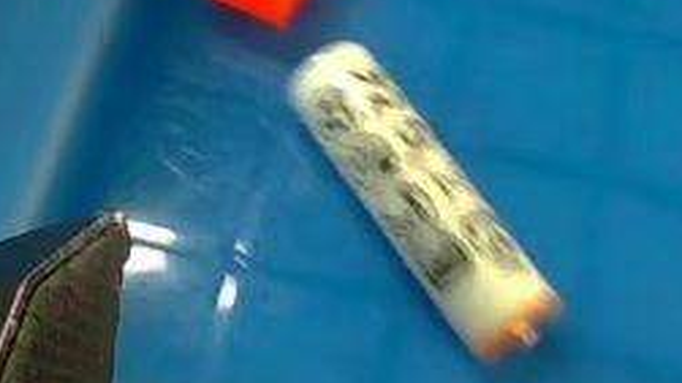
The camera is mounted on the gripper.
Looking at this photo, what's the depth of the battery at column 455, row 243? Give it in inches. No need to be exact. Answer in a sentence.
Seen from the camera, the battery at column 455, row 243 lies at a depth of 6 in.
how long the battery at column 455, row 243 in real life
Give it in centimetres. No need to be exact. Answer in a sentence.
From one end to the other, the battery at column 455, row 243 is roughly 5 cm.
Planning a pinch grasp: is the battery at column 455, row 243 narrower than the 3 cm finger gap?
yes
